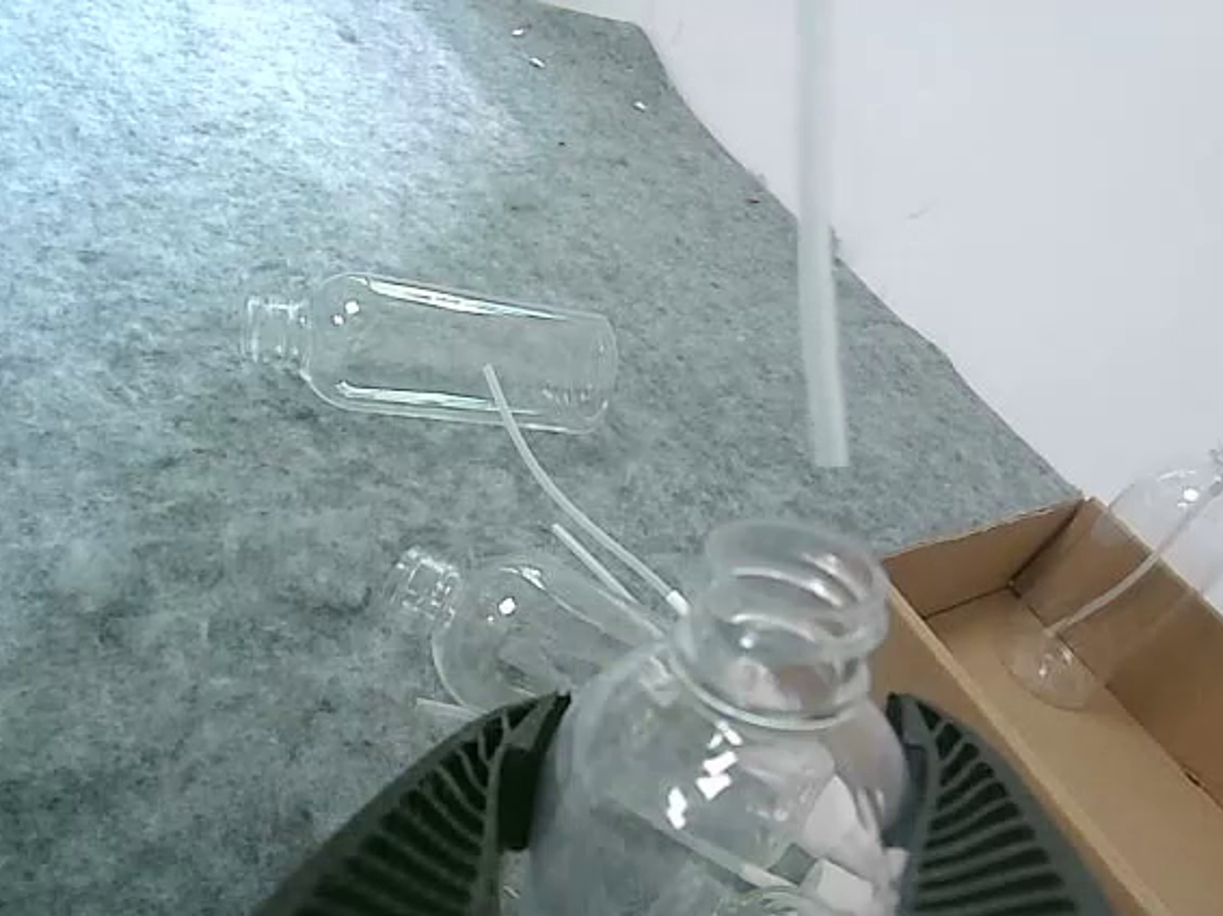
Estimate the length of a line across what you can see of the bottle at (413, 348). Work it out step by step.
True span ≈ 13.2 cm
Endpoints: (244, 327), (615, 373)
Span in the image = √((615 - 244)² + (373 - 327)²) = 374 px
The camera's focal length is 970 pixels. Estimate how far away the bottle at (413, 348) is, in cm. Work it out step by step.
Distance from the camera = focal length × true span / span in the image = 970 × 13.2 / 374 = 34.2 cm
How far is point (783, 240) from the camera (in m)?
0.565
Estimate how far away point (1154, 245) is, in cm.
45.7
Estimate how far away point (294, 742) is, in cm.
21.8
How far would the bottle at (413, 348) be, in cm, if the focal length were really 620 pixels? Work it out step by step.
Distance from the camera = focal length × true span / span in the image = 620 × 13.2 / 374 = 21.9 cm
